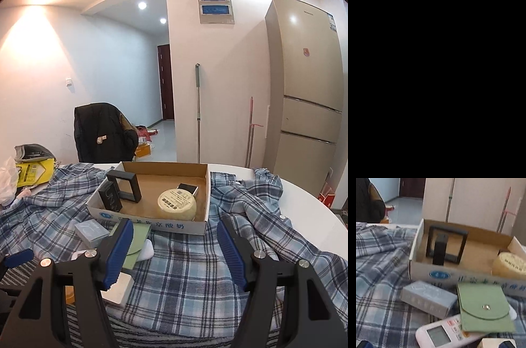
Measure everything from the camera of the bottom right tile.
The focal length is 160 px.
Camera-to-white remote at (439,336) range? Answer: ~16.8 cm
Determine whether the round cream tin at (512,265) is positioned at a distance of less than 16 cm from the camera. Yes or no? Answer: no
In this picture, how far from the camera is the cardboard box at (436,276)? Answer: ~25.2 cm
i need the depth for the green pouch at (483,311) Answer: ~19.7 cm
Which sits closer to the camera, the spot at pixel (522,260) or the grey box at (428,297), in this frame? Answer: the grey box at (428,297)
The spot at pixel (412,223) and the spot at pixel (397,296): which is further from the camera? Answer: the spot at pixel (412,223)
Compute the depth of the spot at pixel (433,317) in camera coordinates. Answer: ~20.8 cm
